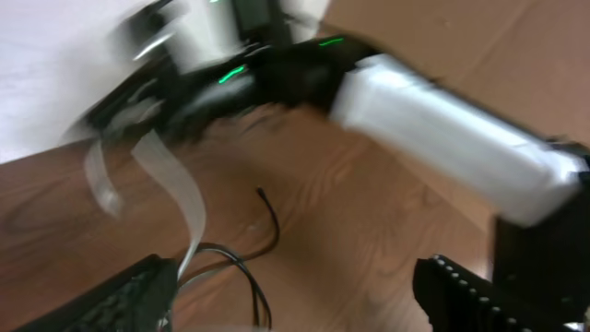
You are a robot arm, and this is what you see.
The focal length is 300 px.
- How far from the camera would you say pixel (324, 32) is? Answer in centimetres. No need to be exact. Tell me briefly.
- About 88 cm.
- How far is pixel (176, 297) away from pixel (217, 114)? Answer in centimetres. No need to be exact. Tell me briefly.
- ~28 cm
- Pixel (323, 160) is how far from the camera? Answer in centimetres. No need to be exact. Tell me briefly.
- Close to 76 cm.
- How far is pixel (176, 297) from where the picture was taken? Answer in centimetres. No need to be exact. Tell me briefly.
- The camera is 41 cm from pixel (176, 297).
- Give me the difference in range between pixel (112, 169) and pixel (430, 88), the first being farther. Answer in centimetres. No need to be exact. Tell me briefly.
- Pixel (112, 169) sits 26 cm further back.
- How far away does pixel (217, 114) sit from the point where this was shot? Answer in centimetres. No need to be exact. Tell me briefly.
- Maybe 29 cm.
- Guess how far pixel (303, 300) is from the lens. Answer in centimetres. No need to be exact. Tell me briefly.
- Roughly 49 cm.
